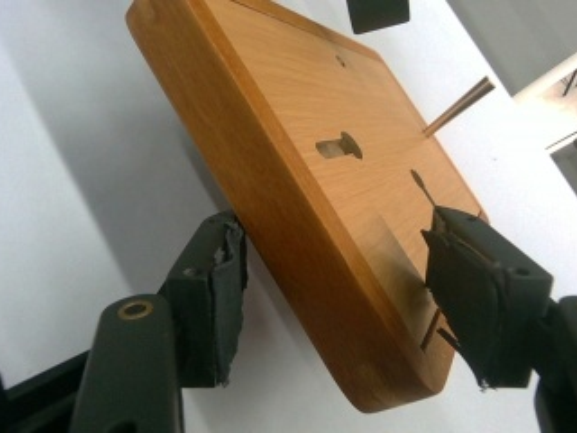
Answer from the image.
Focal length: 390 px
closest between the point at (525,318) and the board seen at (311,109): point at (525,318)
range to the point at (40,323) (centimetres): 10.5
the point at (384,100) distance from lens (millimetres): 194
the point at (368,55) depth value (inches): 8.7
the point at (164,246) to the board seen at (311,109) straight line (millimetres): 68
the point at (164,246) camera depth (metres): 0.132
